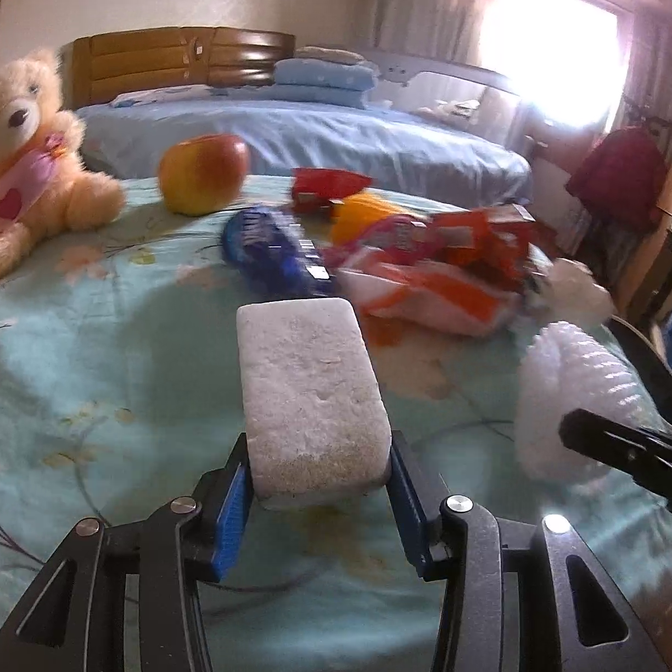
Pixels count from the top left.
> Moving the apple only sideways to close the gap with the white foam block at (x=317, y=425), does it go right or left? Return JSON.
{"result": "right"}
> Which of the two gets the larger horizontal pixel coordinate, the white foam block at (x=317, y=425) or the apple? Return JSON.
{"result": "the white foam block"}
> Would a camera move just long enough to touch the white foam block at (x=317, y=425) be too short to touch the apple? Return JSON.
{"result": "yes"}
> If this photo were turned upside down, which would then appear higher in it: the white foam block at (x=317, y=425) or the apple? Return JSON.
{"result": "the white foam block"}
